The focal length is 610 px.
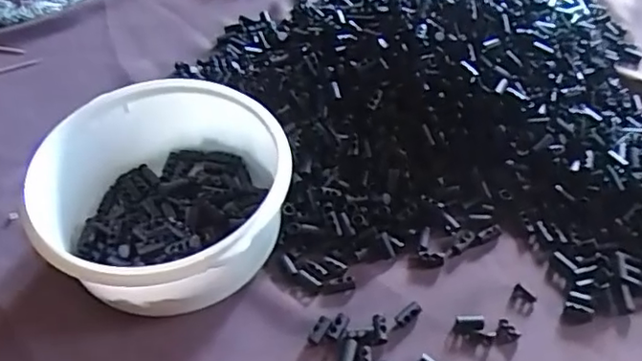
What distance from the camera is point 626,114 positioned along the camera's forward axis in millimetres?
506

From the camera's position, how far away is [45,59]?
581 millimetres

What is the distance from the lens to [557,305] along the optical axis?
0.409 m

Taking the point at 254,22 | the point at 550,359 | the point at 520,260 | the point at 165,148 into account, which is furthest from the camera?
the point at 254,22

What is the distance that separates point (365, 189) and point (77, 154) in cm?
20.8

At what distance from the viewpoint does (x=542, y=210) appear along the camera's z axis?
44.5 centimetres

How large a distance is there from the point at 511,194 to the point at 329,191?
0.451 feet

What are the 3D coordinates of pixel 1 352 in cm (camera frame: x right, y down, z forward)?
(-20.2, 10.9, 40.3)

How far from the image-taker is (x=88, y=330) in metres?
0.404

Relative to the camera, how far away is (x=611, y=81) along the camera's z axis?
1.708ft

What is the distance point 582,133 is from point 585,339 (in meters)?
0.162

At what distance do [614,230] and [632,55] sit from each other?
222 millimetres

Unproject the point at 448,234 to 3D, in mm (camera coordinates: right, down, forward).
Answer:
(94, 40, 444)

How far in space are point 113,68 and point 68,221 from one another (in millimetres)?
174

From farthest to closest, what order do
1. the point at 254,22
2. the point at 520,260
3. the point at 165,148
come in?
the point at 254,22 > the point at 165,148 > the point at 520,260

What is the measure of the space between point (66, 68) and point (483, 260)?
411 millimetres

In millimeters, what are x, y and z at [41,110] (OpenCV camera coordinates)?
(-238, -60, 533)

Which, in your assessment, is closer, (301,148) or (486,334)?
(486,334)

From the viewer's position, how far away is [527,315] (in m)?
0.405

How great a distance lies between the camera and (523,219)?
445mm

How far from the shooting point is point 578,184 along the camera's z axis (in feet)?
1.471

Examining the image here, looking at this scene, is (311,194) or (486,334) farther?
(311,194)

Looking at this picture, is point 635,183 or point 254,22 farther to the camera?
point 254,22
